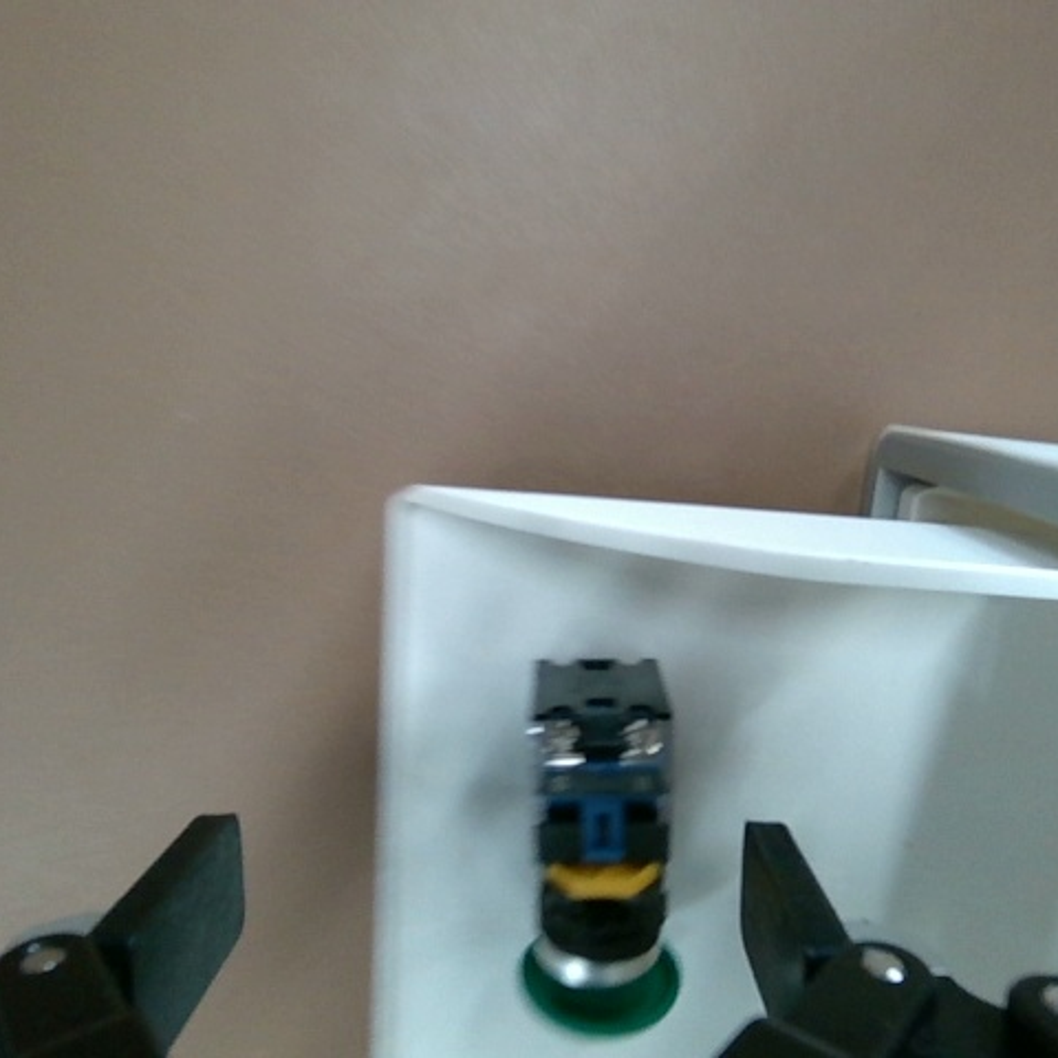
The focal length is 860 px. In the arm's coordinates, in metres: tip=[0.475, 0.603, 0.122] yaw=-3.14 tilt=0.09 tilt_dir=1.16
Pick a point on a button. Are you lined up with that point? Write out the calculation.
Button: pixel (598, 838)
Spot straight below the gripper: (521, 717)
Error right in the picture ≈ 0.020 m
Error up in the picture ≈ -0.012 m
Picture right, in the arm's axes = (cos(yaw), sin(yaw)) = (cos(-3.14), sin(-3.14)) = (-1.000, -0.002)
Picture up, in the arm's axes = (-sin(yaw), cos(yaw)) = (0.002, -1.000)
Move = error right × picture right + error up × picture up = 0.020 × (-1.000, -0.002) + (-0.012) × (0.002, -1.000) = (-0.020, 0.012) m
Target = tip + move = (0.475, 0.603) + (-0.020, 0.012) = (0.455, 0.615) m
Distance to move = √((-0.020)² + 0.012²) = 0.023 m
Lined up (within 0.02 m)? 0.023 ≥ 0.02, so no
